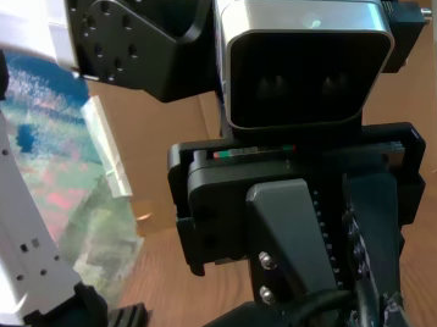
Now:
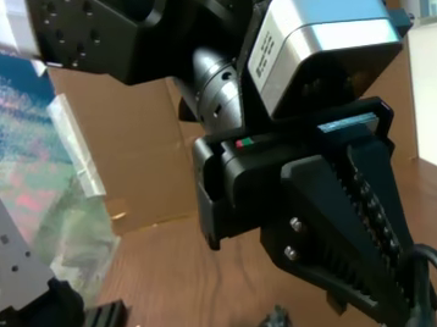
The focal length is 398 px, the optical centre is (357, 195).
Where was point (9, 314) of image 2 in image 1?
[35, 317]
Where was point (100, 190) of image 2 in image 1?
[127, 191]
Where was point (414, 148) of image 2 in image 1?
out of view
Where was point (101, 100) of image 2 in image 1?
[133, 103]
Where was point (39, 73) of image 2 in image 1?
[75, 75]
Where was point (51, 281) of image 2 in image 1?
[78, 286]
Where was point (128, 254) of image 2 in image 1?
[151, 256]
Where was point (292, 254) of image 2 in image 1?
moved
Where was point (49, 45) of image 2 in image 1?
[87, 59]
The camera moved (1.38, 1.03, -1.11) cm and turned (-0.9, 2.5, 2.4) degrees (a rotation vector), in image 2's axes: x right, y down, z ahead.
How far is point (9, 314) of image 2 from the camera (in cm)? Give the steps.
In image 1: (35, 317)
Lens distortion: too large to triangulate
Estimated depth ~ 36.8 cm
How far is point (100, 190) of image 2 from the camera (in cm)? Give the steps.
In image 1: (127, 191)
Lens distortion: small
Without the rotation = (127, 191) rotated by (0.9, -2.5, -2.4) degrees = (103, 195)
Disparity in y = 195 - 190 = 5 px, too small to triangulate
Estimated depth ~ 91.0 cm
